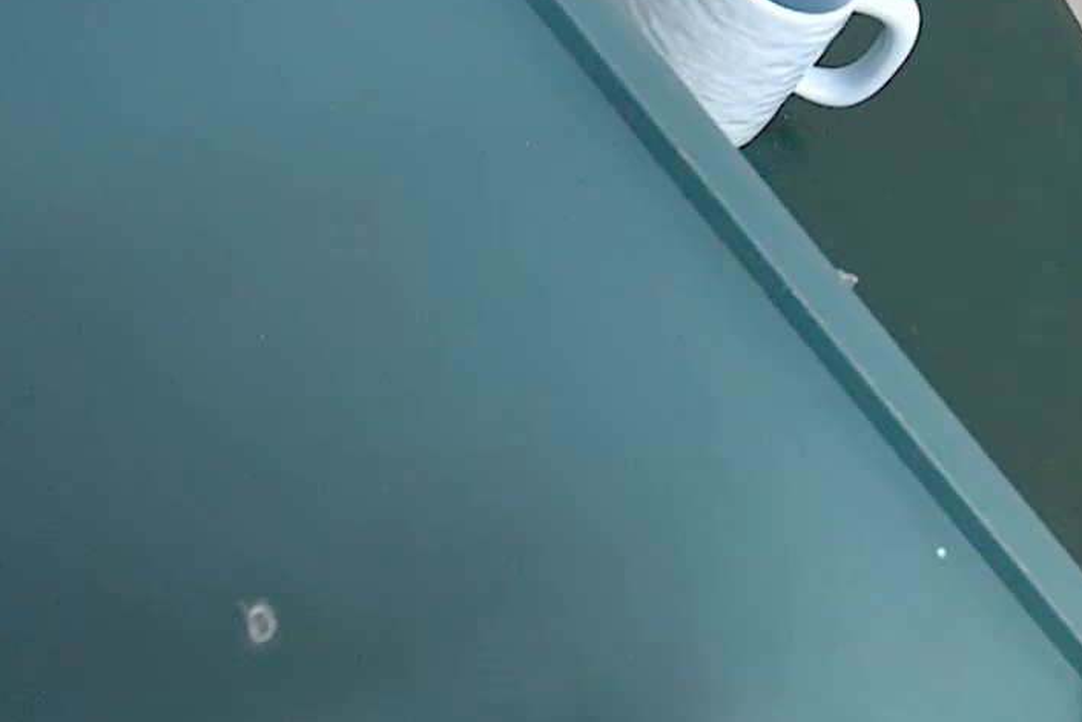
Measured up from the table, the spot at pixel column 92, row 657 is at 8.3 in.
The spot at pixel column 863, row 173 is 0.0 in above the table.
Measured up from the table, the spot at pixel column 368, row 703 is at 8.3 in.
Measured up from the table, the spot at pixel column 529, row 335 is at 8.3 in.
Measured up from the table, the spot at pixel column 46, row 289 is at 8.2 in.
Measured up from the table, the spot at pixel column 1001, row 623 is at 8.5 in.
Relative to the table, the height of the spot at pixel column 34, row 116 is 8.2 in.
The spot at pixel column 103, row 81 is 8.2 in above the table.
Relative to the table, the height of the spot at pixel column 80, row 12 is 8.2 in.
